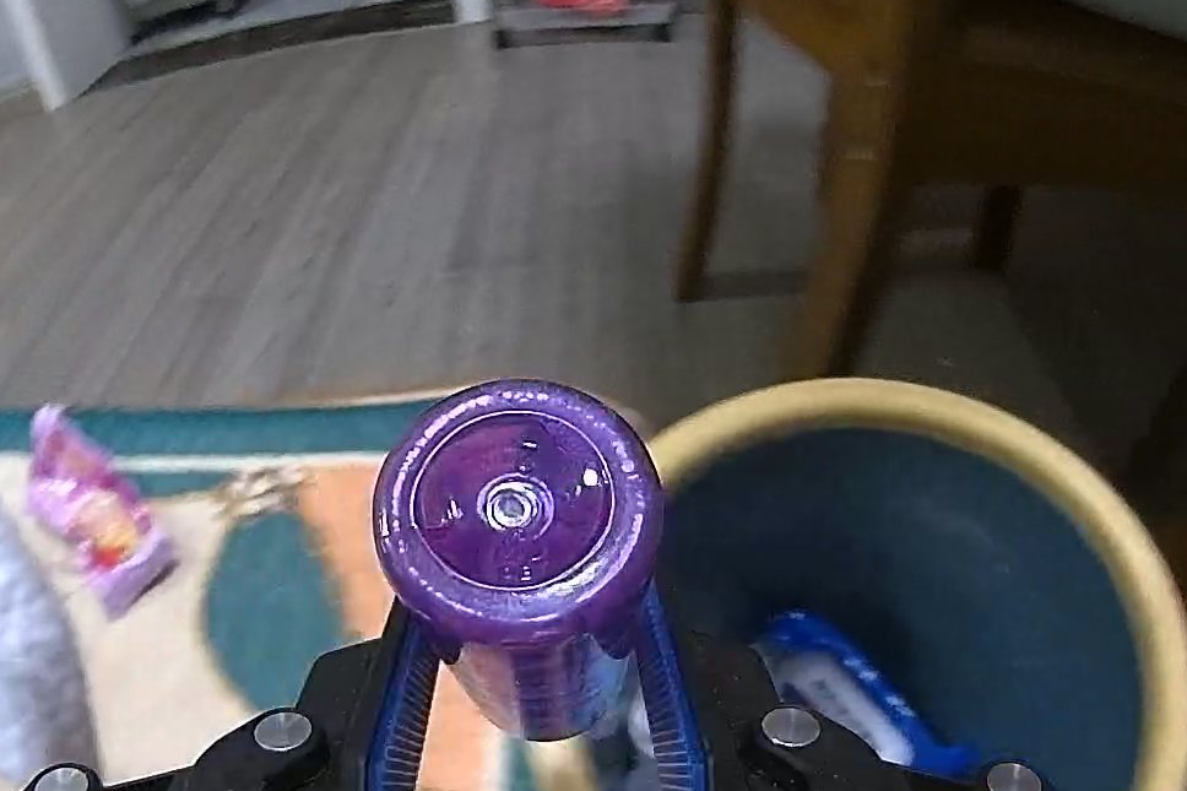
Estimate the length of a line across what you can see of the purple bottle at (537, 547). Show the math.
Actual size: about 3.3 cm
Edges: (428, 629), (650, 463)
Size in the image = sqrt((650 - 428)^2 + (629 - 463)^2) = 277 px
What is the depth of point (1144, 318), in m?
0.698
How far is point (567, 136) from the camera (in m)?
1.053
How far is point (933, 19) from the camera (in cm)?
24.9
